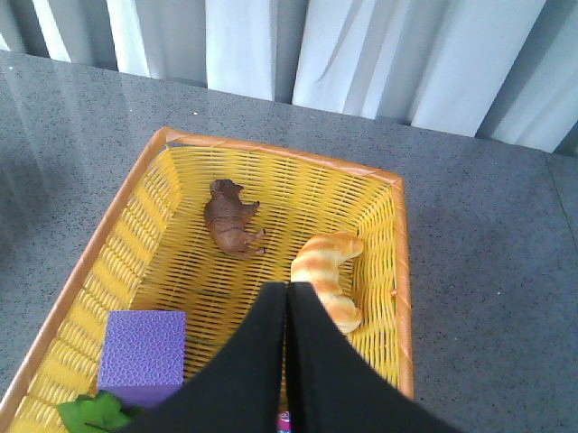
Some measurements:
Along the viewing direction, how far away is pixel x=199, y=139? The camera is separated from pixel x=199, y=139 by 50.1 cm.
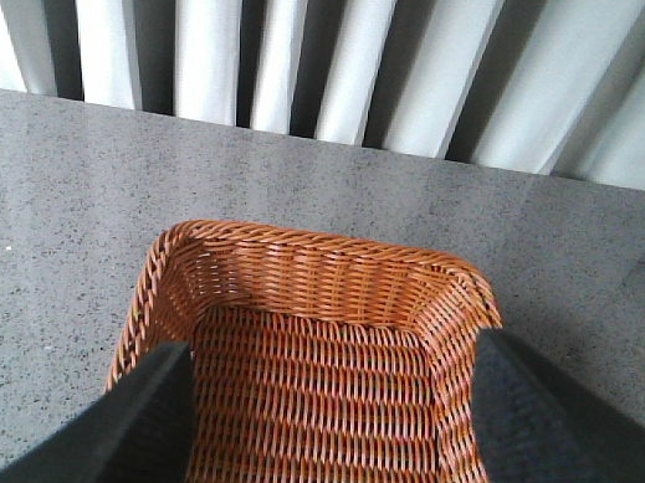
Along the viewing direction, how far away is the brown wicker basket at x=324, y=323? The camera is separated from the brown wicker basket at x=324, y=323 by 46.5 cm.
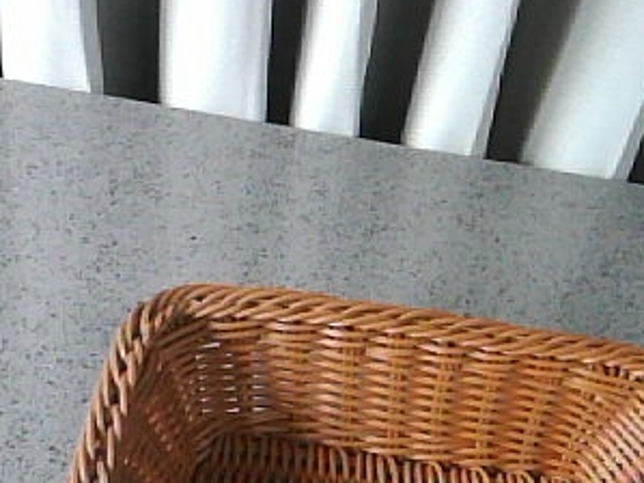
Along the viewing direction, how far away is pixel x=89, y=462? The camera is separated from pixel x=89, y=462 by 37.8 cm.
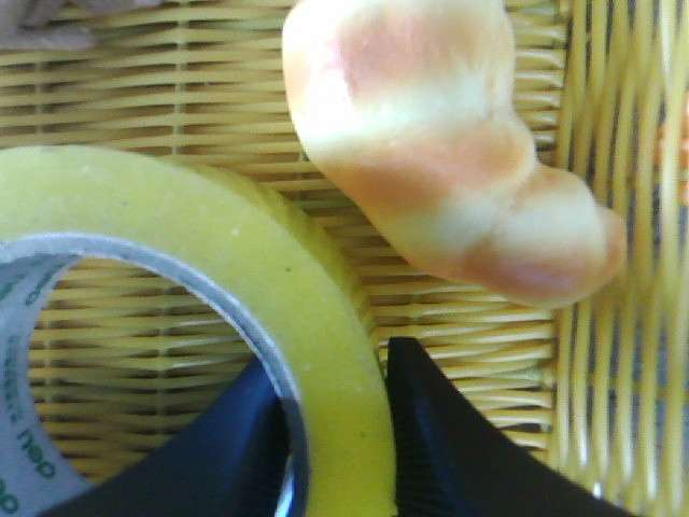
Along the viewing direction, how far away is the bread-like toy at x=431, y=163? The camera is separated from the bread-like toy at x=431, y=163 by 10.5 cm.
